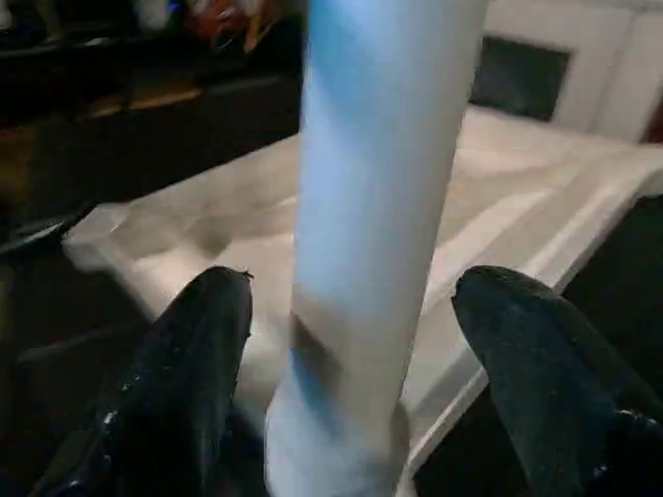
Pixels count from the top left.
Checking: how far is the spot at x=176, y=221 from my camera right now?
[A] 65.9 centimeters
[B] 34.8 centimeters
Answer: [B] 34.8 centimeters
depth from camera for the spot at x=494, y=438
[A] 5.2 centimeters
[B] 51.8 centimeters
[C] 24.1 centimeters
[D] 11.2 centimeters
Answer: [C] 24.1 centimeters
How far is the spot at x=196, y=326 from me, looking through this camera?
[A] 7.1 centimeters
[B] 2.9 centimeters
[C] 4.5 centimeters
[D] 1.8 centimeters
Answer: [A] 7.1 centimeters
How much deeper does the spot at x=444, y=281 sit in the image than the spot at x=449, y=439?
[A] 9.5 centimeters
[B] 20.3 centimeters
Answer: [A] 9.5 centimeters
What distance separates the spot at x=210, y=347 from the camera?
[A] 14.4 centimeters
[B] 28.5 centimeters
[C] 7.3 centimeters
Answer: [C] 7.3 centimeters
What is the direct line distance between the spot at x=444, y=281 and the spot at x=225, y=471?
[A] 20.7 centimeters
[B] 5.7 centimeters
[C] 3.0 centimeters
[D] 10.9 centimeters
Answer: [A] 20.7 centimeters
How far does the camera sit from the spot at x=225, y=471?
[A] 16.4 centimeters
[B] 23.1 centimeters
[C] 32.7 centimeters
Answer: [B] 23.1 centimeters
